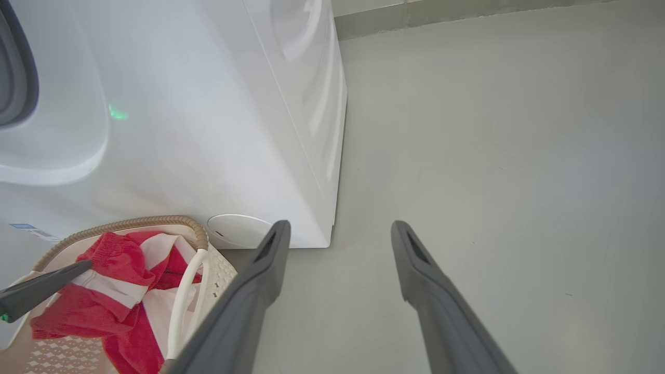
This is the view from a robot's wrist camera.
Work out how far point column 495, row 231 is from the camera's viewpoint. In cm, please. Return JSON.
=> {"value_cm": 36.2}
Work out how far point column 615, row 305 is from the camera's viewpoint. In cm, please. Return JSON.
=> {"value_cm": 27.8}
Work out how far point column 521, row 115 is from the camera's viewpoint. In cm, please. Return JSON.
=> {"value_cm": 47.8}
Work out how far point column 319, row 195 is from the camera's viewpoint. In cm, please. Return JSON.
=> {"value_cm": 33.8}
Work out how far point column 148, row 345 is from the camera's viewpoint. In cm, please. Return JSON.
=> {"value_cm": 28.9}
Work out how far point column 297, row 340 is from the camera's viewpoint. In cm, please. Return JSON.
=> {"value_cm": 33.4}
